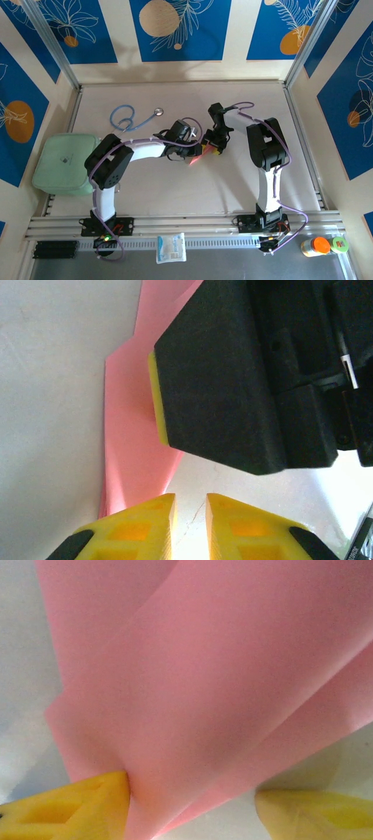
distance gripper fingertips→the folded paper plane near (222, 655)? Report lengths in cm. The fingertips are 5.6 cm from the folded paper plane near (222, 655).
